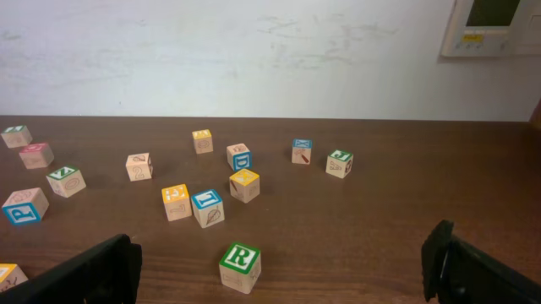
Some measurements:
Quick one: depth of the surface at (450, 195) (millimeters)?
That's 388 mm.

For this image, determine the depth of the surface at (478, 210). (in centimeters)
It's 36.0 cm away.

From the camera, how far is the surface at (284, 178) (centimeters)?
Depth: 42.3 cm.

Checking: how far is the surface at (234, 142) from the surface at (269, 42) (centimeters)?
Around 21.1 cm, point to point.

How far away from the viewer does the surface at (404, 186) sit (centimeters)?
Looks like 40.7 cm.

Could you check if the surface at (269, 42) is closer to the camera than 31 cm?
no

